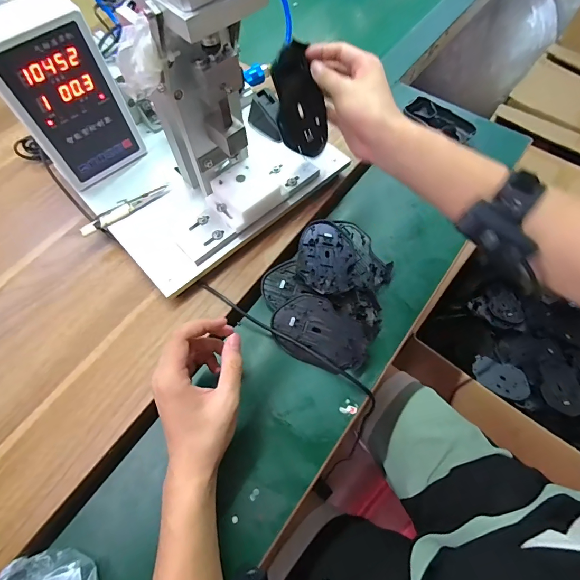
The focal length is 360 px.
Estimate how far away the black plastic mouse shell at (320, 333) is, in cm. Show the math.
Endpoints: (279, 307), (362, 366)
Real size ≈ 12.0 cm
Size in pixels = √((362 − 279)² + (366 − 307)²) = 102 px
Depth = focal length × real size / size in pixels = 360 × 12.0 / 102 = 42.4 cm
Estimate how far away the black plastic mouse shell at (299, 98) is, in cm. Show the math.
Endpoints: (294, 39), (310, 158)
Real size ≈ 13.4 cm
Size in pixels = √((310 − 294)² + (158 − 39)²) = 120 px
Depth = focal length × real size / size in pixels = 360 × 13.4 / 120 = 40.2 cm
